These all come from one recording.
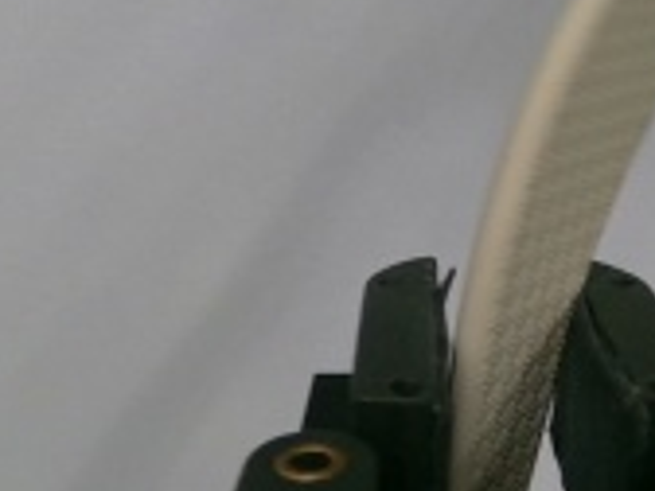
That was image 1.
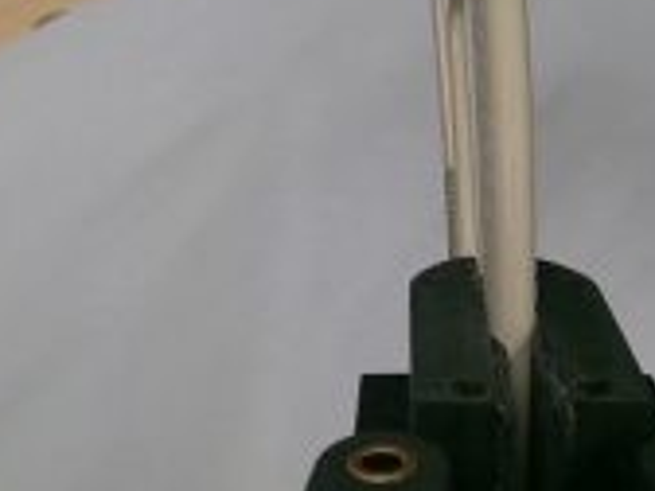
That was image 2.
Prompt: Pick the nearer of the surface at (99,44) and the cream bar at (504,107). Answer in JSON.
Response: {"value": "cream bar at (504,107)"}

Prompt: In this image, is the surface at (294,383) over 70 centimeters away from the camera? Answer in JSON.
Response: {"value": false}

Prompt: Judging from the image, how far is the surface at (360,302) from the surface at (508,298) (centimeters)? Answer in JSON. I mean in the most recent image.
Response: {"value_cm": 26.4}

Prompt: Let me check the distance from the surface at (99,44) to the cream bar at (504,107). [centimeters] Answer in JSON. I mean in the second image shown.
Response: {"value_cm": 44.0}

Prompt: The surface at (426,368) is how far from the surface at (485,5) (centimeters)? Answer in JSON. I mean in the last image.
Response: {"value_cm": 3.8}

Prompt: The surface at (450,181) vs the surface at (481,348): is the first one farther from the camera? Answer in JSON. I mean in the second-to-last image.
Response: {"value": true}

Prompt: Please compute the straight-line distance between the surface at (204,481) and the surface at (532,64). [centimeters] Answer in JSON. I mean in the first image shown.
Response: {"value_cm": 15.9}

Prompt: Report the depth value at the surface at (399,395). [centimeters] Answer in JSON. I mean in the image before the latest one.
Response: {"value_cm": 7.8}

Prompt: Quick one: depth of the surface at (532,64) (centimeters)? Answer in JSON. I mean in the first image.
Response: {"value_cm": 26.4}

